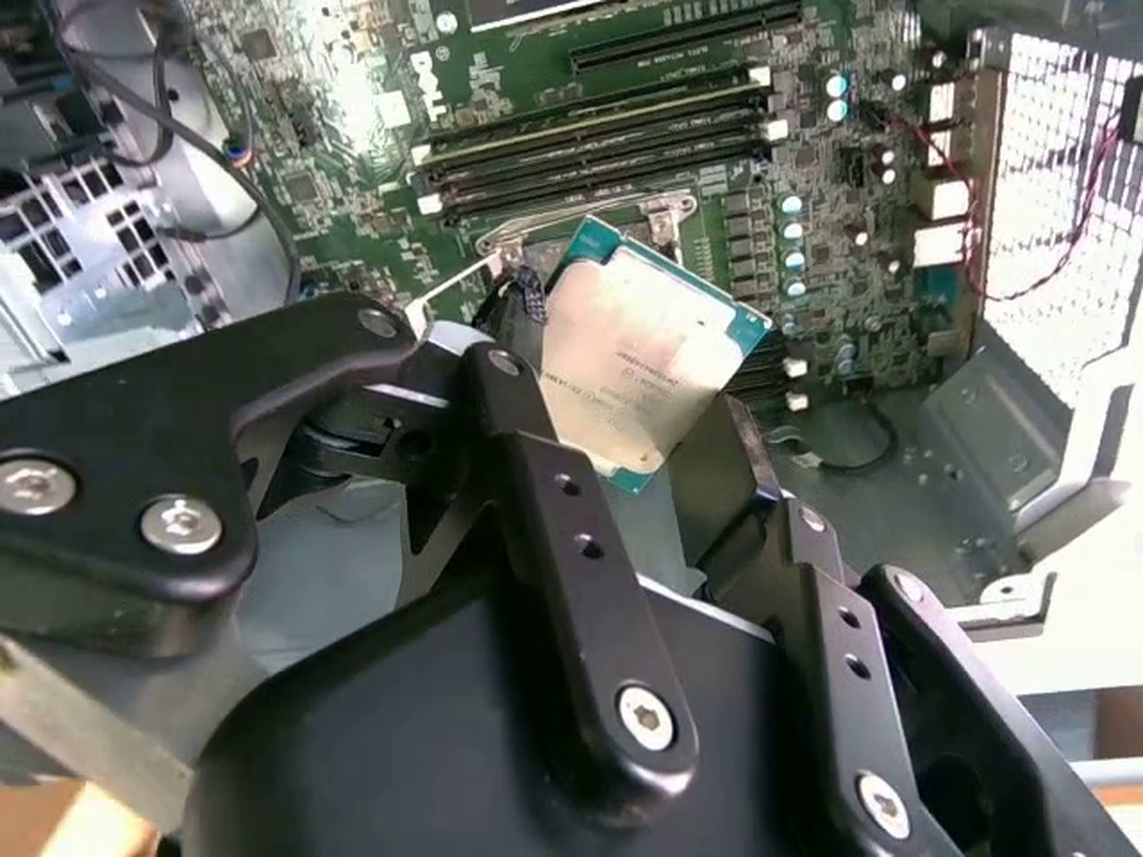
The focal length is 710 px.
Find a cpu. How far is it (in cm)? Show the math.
Position in the image: (652, 357)
Edge pixels: (547, 313), (705, 404)
Apparent size = √((705 - 547)² + (404 - 313)²) = 182 px
Real size ≈ 4.1 cm
Distance = focal length · real size / apparent size = 710 · 4.1 / 182 = 16.0 cm
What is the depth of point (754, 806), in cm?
7.0
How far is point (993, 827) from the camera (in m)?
0.09
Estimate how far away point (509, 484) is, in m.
0.09
